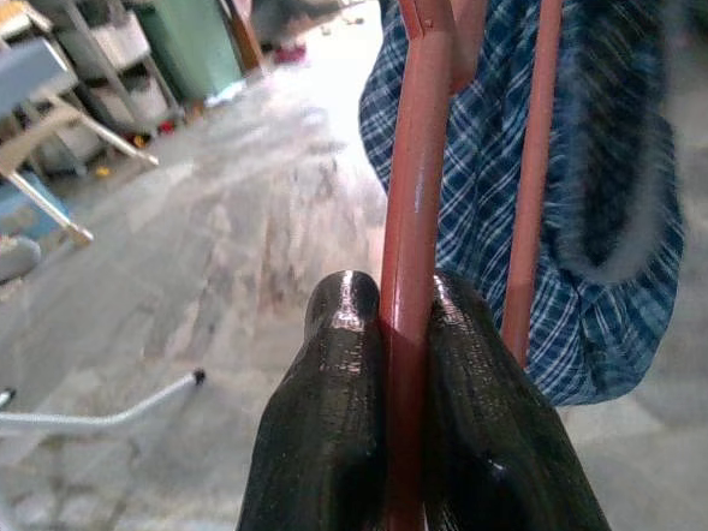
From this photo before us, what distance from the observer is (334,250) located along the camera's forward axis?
133.5 centimetres

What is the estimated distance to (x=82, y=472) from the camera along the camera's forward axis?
1.022 meters

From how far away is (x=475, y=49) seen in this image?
3.87 inches

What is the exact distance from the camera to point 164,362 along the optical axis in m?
1.197

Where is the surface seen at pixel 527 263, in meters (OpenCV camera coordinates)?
(0.049, 0.000, 0.139)

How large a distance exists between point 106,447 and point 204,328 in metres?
0.337

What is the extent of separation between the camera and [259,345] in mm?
1153

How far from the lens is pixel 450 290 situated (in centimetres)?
8.2

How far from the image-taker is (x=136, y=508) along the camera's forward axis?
93.7 cm

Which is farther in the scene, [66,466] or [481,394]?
[66,466]

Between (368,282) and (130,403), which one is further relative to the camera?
(130,403)

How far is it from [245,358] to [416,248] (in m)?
1.111

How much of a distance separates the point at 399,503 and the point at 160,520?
39.73 inches

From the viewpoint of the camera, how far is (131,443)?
1.046 meters

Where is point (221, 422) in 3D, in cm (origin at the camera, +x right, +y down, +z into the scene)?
(-27.5, 32.7, 102.5)

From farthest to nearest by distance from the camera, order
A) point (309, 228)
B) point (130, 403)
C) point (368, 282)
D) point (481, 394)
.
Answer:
1. point (309, 228)
2. point (130, 403)
3. point (368, 282)
4. point (481, 394)

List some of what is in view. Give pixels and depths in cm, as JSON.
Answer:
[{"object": "red bar", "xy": [412, 222], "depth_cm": 7.8}]

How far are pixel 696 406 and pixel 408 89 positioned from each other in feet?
3.158
